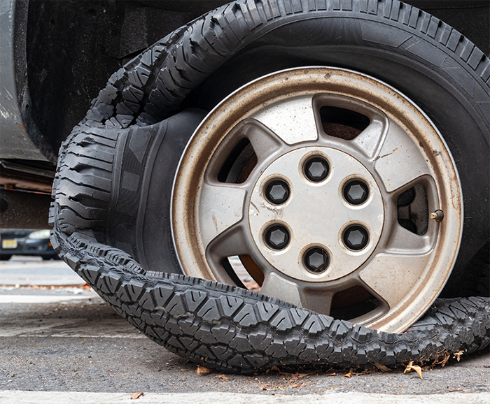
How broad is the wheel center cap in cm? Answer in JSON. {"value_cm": 20.8}
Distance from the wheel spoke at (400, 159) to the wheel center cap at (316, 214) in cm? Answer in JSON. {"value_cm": 15.6}
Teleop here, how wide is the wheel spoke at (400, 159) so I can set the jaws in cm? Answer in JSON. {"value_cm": 9.9}
